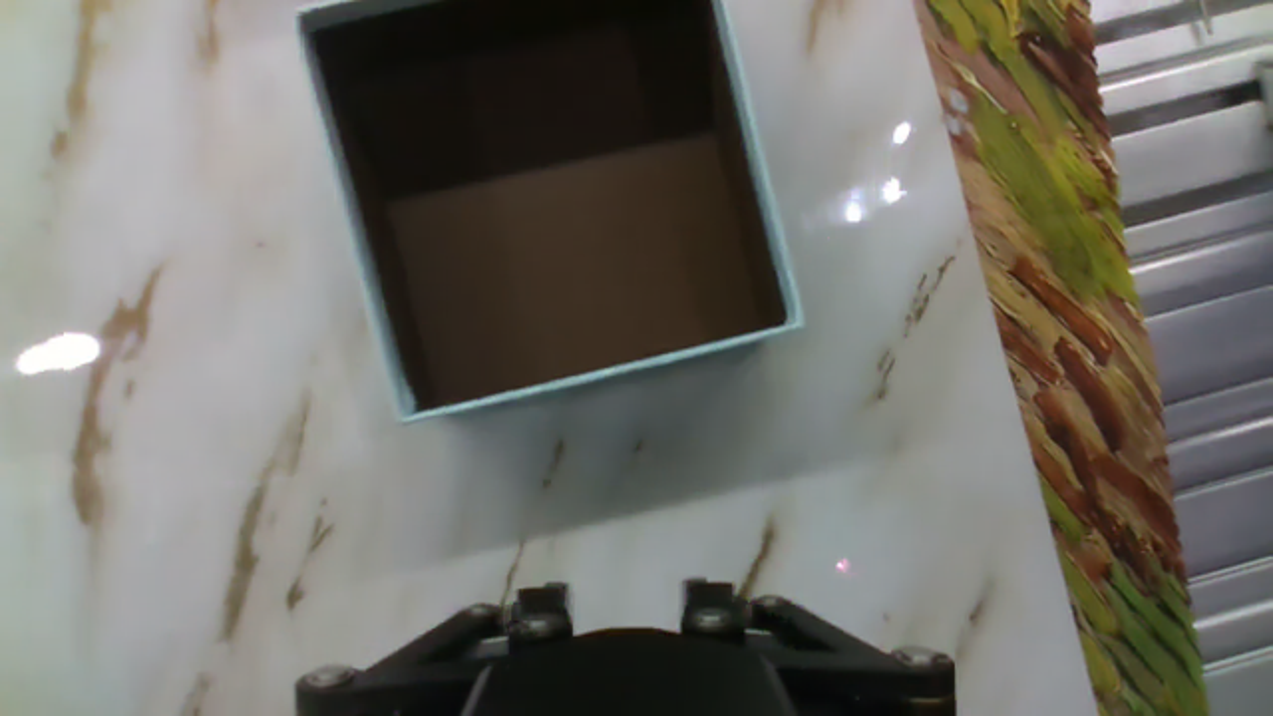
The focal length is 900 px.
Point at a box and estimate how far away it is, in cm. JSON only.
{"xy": [545, 150], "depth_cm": 37.3}
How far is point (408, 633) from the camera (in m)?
0.38
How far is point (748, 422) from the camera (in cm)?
38.2
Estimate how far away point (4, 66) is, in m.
0.36
